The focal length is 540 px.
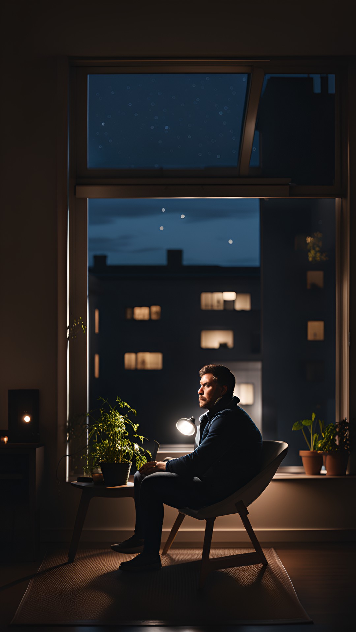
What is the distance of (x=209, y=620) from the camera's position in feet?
8.98

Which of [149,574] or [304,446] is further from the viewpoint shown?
[304,446]

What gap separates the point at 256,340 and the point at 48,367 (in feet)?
5.50

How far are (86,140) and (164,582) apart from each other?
3.31 metres

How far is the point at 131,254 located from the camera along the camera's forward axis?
4.40m

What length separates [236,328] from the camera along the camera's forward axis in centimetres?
440

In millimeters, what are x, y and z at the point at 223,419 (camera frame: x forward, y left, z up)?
(3459, -295, -667)

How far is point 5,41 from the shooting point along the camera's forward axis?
13.8 ft

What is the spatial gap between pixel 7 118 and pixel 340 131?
106 inches

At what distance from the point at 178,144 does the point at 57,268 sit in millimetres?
1411

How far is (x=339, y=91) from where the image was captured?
4418mm

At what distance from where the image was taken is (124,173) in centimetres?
439

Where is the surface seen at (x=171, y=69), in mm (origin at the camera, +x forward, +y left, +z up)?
(4348, 49, 1993)

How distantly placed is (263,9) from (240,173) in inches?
46.1

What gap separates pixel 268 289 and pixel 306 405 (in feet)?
3.28

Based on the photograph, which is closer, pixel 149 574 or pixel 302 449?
pixel 149 574

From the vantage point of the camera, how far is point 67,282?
4.22 meters

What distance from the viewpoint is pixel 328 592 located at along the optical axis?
3.11 m

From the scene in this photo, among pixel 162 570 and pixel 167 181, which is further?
pixel 167 181

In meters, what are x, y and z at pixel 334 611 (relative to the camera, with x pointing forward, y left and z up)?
(2.86, -0.83, -1.57)

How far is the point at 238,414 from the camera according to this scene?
3.51m
